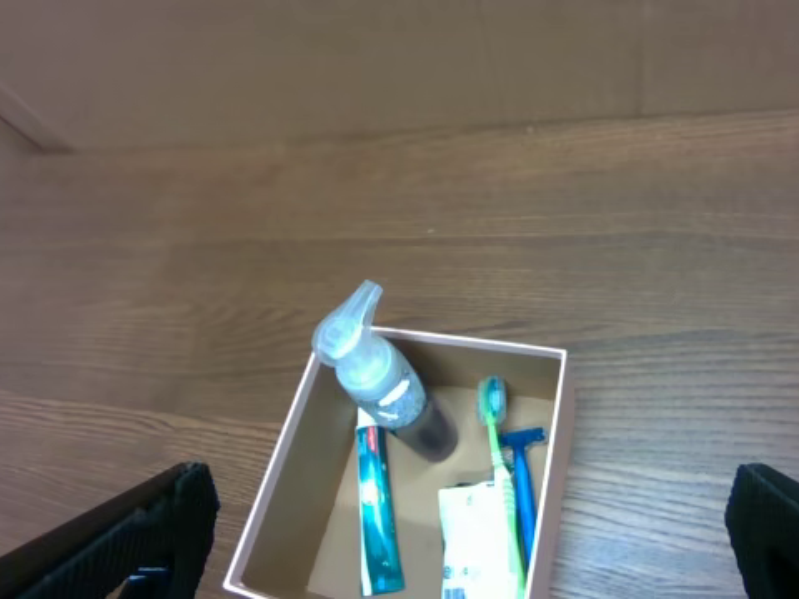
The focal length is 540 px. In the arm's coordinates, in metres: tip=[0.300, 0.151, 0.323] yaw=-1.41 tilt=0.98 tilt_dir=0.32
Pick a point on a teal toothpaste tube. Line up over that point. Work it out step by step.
Teal toothpaste tube: pixel (380, 559)
Spot straight below the gripper: (571, 584)
Gap right in the image ≈ -0.139 m
Gap up in the image ≈ 0.016 m
Image right, in the arm's axes = (cos(yaw), sin(yaw)) = (cos(-1.41), sin(-1.41)) = (0.160, -0.987)
Image up, in the arm's axes = (-sin(yaw), cos(yaw)) = (0.987, 0.160)
Move = gap right × image right + gap up × image up = -0.139 × (0.160, -0.987) + 0.016 × (0.987, 0.160) = (-0.006, 0.140) m
Target = tip + move = (0.300, 0.151) + (-0.006, 0.140) = (0.294, 0.291) m
Distance to move = √((-0.006)² + 0.140²) = 0.140 m
Lined up to begin with (within 0.02 m)? 0.140 ≥ 0.02, so no
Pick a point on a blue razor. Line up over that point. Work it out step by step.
Blue razor: pixel (518, 440)
Spot straight below the gripper: (571, 584)
Gap right in the image ≈ -0.031 m
Gap up in the image ≈ 0.099 m
Image right, in the arm's axes = (cos(yaw), sin(yaw)) = (cos(-1.41), sin(-1.41)) = (0.160, -0.987)
Image up, in the arm's axes = (-sin(yaw), cos(yaw)) = (0.987, 0.160)
Move = gap right × image right + gap up × image up = -0.031 × (0.160, -0.987) + 0.099 × (0.987, 0.160) = (0.093, 0.046) m
Target = tip + move = (0.300, 0.151) + (0.093, 0.046) = (0.393, 0.197) m
Distance to move = √(0.093² + 0.046²) = 0.104 m
Lined up to begin with (within 0.02 m)? 0.104 ≥ 0.02, so no
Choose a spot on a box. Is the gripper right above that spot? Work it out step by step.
Box: pixel (295, 563)
Spot straight below the gripper: (571, 584)
Gap right in the image ≈ -0.198 m
Gap up in the image ≈ 0.014 m
Image right, in the arm's axes = (cos(yaw), sin(yaw)) = (cos(-1.41), sin(-1.41)) = (0.160, -0.987)
Image up, in the arm's axes = (-sin(yaw), cos(yaw)) = (0.987, 0.160)
Move = gap right × image right + gap up × image up = -0.198 × (0.160, -0.987) + 0.014 × (0.987, 0.160) = (-0.018, 0.198) m
Target = tip + move = (0.300, 0.151) + (-0.018, 0.198) = (0.282, 0.349) m
Distance to move = √((-0.018)² + 0.198²) = 0.199 m
Lined up (within 0.02 m)? 0.199 ≥ 0.02, so no
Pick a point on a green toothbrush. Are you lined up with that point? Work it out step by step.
Green toothbrush: pixel (491, 388)
Spot straight below the gripper: (571, 584)
Gap right in the image ≈ -0.047 m
Gap up in the image ≈ 0.134 m
Image right, in the arm's axes = (cos(yaw), sin(yaw)) = (cos(-1.41), sin(-1.41)) = (0.160, -0.987)
Image up, in the arm's axes = (-sin(yaw), cos(yaw)) = (0.987, 0.160)
Move = gap right × image right + gap up × image up = -0.047 × (0.160, -0.987) + 0.134 × (0.987, 0.160) = (0.125, 0.068) m
Target = tip + move = (0.300, 0.151) + (0.125, 0.068) = (0.425, 0.219) m
Distance to move = √(0.125² + 0.068²) = 0.142 m
Lined up (within 0.02 m)? 0.142 ≥ 0.02, so no
